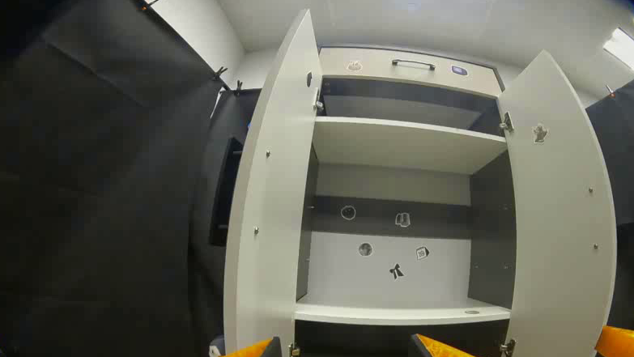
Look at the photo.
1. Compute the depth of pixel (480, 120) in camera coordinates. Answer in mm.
Roughly 645 mm from the viewpoint.
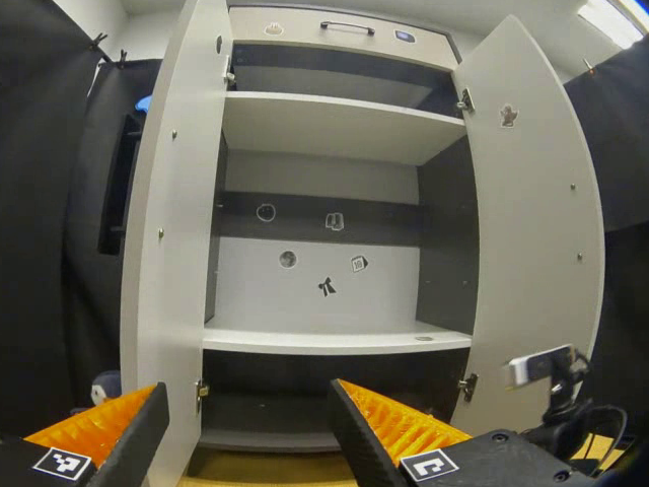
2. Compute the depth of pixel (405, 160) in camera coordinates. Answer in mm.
Roughly 782 mm from the viewpoint.
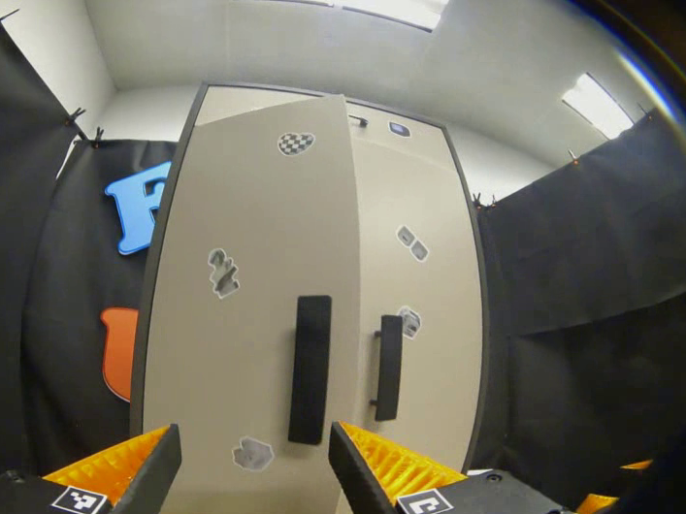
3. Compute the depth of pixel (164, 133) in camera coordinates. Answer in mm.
Roughly 1676 mm from the viewpoint.
